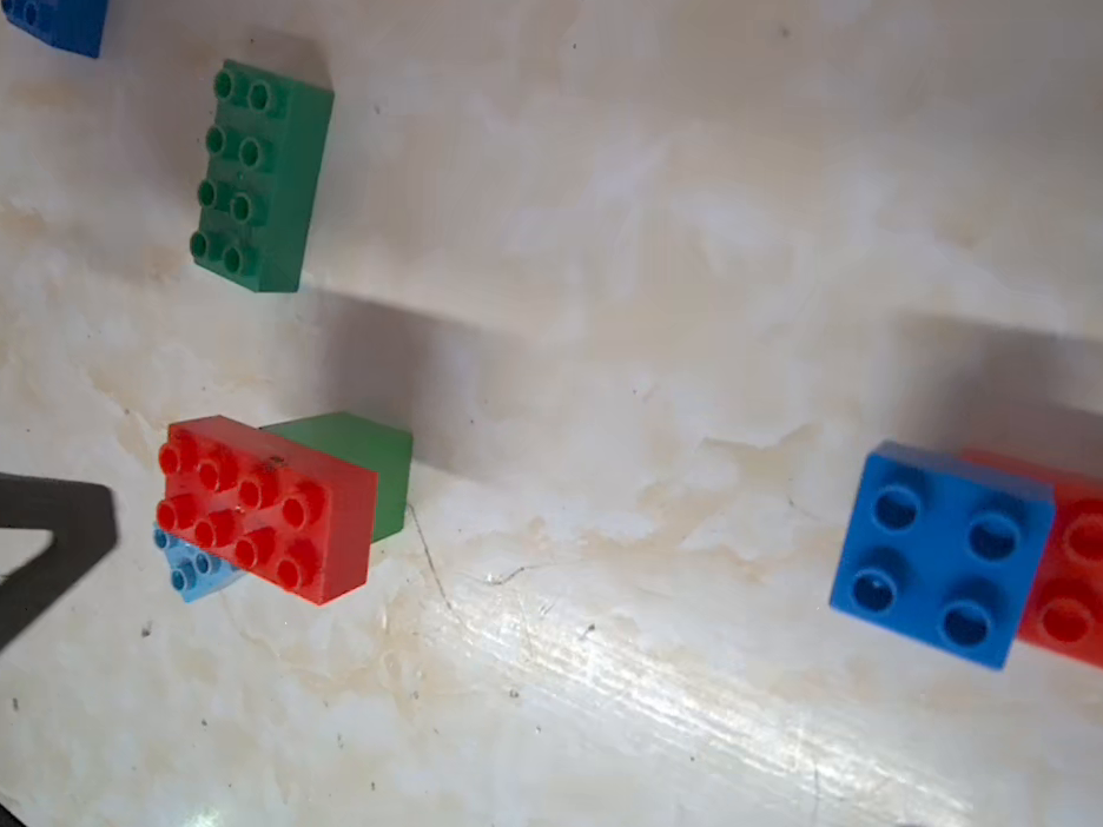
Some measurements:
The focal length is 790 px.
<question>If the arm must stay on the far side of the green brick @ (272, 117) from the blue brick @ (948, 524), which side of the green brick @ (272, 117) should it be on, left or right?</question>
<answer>Left</answer>
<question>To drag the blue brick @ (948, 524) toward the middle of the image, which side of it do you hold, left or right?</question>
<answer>Left</answer>
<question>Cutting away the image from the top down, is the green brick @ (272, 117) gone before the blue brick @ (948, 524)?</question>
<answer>Yes</answer>
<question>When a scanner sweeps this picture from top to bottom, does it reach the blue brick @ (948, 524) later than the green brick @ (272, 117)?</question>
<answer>Yes</answer>
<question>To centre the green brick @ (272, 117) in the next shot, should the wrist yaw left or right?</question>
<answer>Left</answer>
